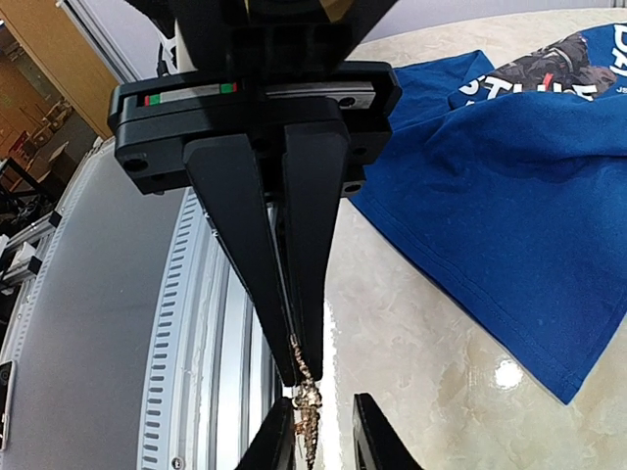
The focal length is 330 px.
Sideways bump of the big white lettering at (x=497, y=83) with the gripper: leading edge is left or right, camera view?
Right
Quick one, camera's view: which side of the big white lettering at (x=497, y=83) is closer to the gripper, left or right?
Left
